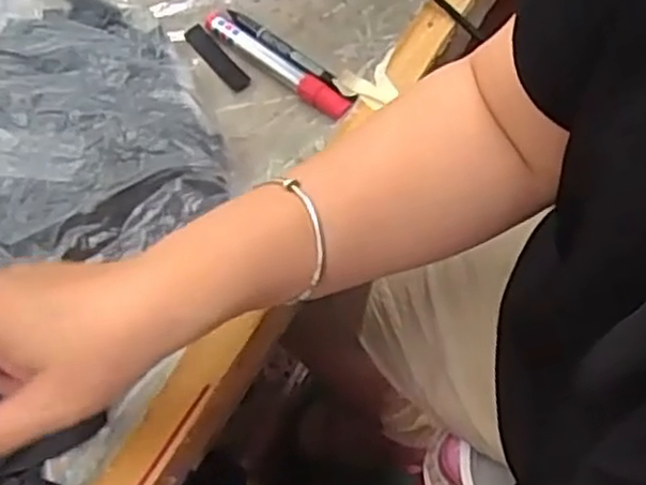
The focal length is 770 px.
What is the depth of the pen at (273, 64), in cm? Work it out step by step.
Opposite edges: (212, 12), (348, 111)
Actual size parallel to the image plane: about 11.8 cm
Size in the image = sqrt((348 - 212)^2 + (111 - 12)^2) = 168 px
Depth = focal length * actual size / size in the image = 770 * 11.8 / 168 = 54.1 cm
